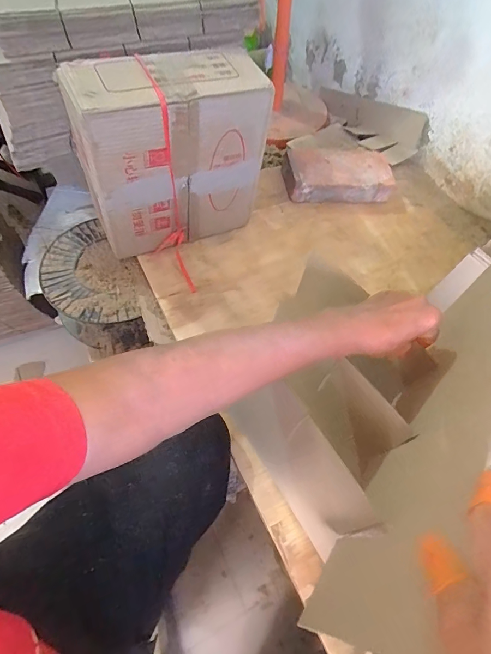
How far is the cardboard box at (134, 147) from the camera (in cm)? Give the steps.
Edges: (60, 92), (273, 92)
Actual span ≈ 36.0 cm
Span in the image = 273 - 60 = 213 px
Focal length ≈ 370 px
Depth = focal length * actual span / span in the image = 370 * 36.0 / 213 = 62.5 cm
